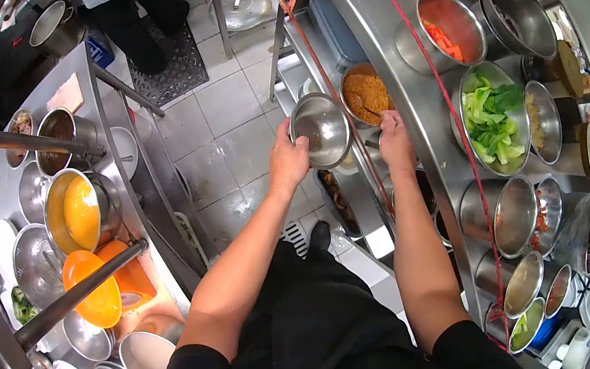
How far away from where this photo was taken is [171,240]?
0.82 metres

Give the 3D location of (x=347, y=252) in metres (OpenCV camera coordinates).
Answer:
(0.326, 0.419, 1.579)

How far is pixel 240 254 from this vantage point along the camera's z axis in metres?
0.39

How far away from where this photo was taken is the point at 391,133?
1.537 feet

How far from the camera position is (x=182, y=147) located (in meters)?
1.43

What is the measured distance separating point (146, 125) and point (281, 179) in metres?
0.99

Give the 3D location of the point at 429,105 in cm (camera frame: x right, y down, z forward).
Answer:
(19.5, -12.3, 34.5)

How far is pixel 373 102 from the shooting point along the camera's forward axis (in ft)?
2.06

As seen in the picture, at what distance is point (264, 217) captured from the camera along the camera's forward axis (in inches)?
16.60

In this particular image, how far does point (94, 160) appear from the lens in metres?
0.51

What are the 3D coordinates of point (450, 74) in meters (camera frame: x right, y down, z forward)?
(0.226, -0.173, 0.324)

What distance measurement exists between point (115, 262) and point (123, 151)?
591 mm

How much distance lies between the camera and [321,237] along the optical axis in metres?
1.52

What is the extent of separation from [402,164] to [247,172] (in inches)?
44.25

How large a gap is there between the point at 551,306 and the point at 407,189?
47.5 centimetres

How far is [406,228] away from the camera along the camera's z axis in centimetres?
41.9
